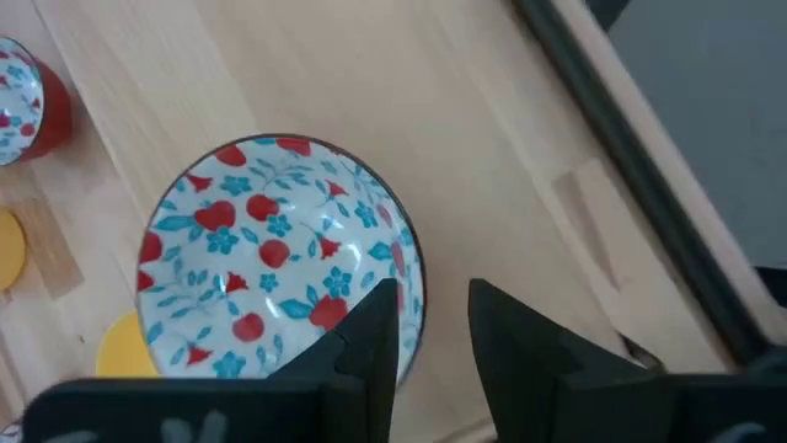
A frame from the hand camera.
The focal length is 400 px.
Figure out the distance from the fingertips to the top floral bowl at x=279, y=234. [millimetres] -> 97 millimeters.
